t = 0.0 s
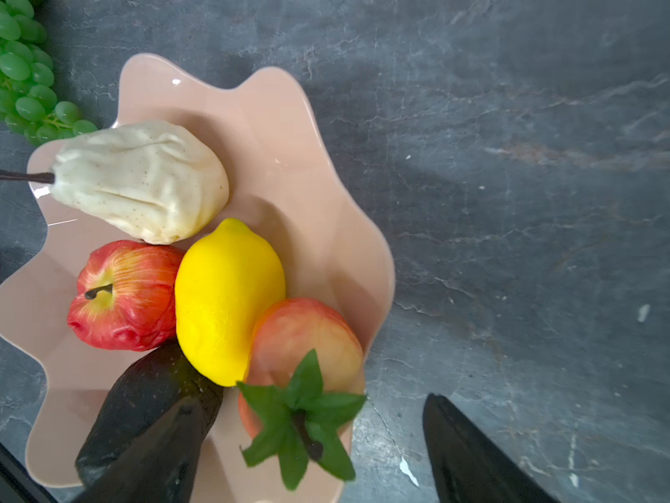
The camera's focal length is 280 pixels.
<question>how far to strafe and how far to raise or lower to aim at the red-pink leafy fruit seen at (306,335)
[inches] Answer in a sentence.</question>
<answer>To aim the arm at the red-pink leafy fruit seen at (306,335), jog it 0.0 inches left and 0.7 inches up.</answer>
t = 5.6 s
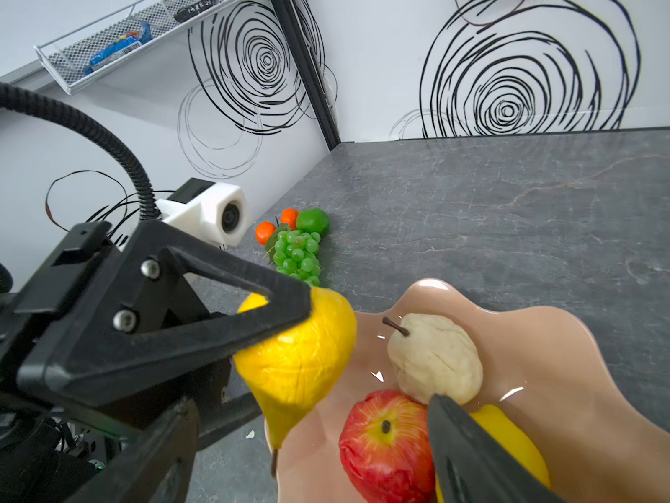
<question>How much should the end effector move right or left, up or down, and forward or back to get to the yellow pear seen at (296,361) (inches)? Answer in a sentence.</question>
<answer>Getting the fingertips onto the yellow pear seen at (296,361) requires moving 0.2 inches left, 0.2 inches up and 0.6 inches forward.</answer>
